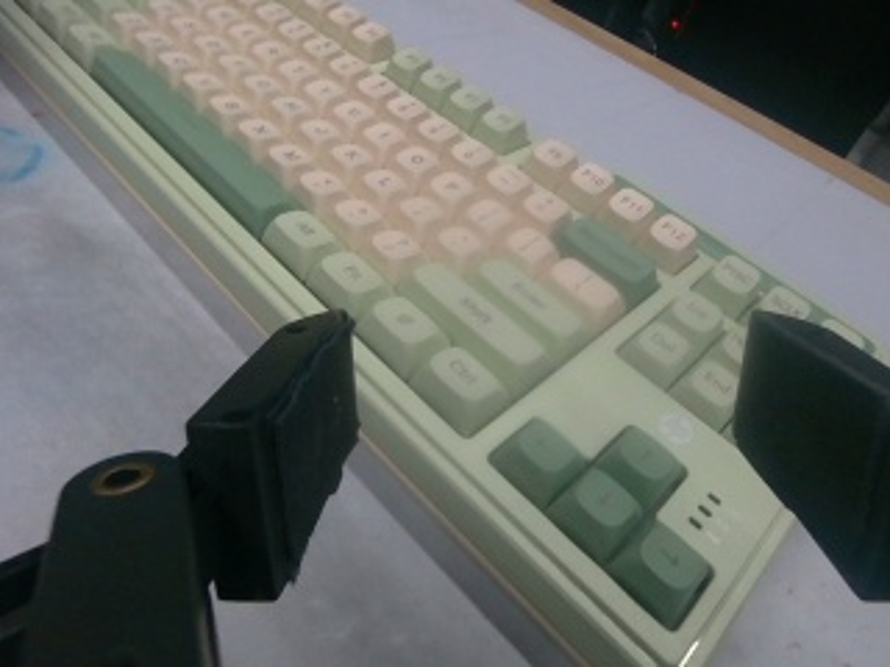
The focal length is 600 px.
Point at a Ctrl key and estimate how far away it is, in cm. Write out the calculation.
Position in the image: (457, 384)
Endpoints: (432, 361), (489, 418)
Span in pixels = sqrt((489 - 432)^2 + (418 - 361)^2) = 81 px
True span ≈ 2.1 cm
Distance from the camera = focal length * true span / span in pixels = 600 * 2.1 / 81 = 15.6 cm
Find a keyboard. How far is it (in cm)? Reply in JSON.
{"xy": [360, 187], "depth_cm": 20.7}
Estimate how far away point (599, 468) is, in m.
0.153
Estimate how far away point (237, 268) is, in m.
0.180
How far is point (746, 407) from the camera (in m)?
0.097
